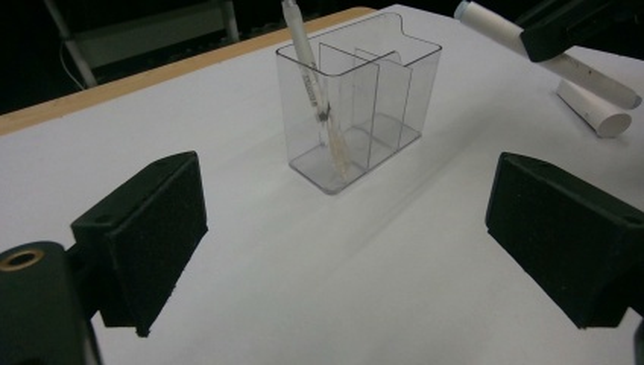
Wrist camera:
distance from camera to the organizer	21.6 centimetres
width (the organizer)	13.2 centimetres
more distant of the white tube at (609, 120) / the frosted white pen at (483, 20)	the white tube
